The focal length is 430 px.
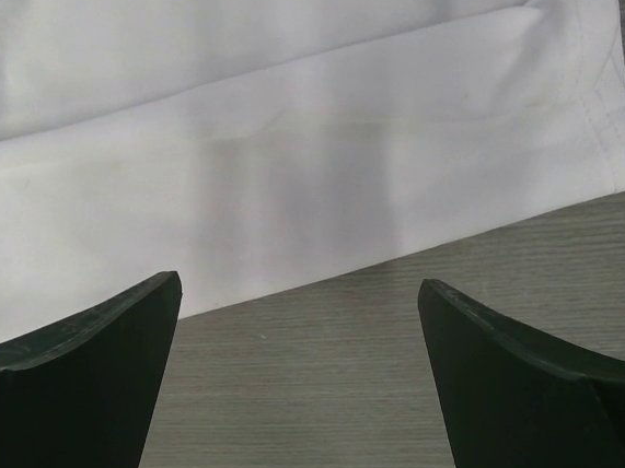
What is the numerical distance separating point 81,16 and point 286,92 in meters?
0.101

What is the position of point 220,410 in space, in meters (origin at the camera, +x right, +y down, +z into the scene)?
(-0.052, 0.099, 0.238)

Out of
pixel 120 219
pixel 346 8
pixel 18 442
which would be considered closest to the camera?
pixel 18 442

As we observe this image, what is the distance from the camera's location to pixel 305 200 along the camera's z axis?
0.680 ft

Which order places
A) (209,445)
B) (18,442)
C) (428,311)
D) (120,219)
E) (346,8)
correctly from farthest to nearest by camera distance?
1. (209,445)
2. (120,219)
3. (346,8)
4. (428,311)
5. (18,442)

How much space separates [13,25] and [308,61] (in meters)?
0.138

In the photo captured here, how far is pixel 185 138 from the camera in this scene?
0.205 metres

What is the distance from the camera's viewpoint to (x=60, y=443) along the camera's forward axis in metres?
0.077

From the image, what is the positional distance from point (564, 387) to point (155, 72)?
7.91 inches

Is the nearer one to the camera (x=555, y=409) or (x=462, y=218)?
(x=555, y=409)

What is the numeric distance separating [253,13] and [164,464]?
0.819 ft

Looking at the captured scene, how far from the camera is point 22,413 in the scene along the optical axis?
66mm

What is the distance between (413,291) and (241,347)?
95mm

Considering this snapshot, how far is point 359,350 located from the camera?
22.2cm

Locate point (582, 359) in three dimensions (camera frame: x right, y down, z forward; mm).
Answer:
(50, 23, 79)

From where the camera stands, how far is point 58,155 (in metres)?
0.209

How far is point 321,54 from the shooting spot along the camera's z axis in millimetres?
193

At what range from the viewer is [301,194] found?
207 millimetres

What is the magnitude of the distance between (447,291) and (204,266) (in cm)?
13.3

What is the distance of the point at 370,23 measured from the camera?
7.42 inches

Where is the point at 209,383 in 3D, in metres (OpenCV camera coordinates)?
(-0.057, 0.083, 0.235)

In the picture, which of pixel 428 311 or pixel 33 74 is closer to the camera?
pixel 428 311

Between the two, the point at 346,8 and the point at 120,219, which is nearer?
the point at 346,8
